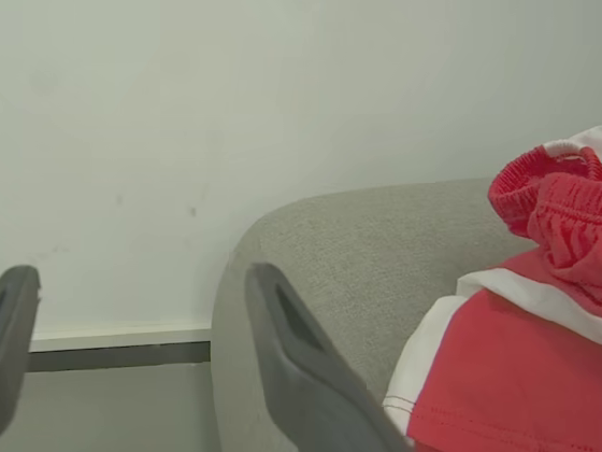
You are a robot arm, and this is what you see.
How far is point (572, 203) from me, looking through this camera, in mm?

Around 241 millimeters.

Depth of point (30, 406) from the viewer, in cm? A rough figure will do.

Around 63 centimeters.

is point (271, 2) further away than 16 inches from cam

Yes.

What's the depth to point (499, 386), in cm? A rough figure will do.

Around 24 centimeters.

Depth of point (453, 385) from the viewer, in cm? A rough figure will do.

Around 25 centimeters.

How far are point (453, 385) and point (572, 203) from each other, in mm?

Around 89 millimeters.

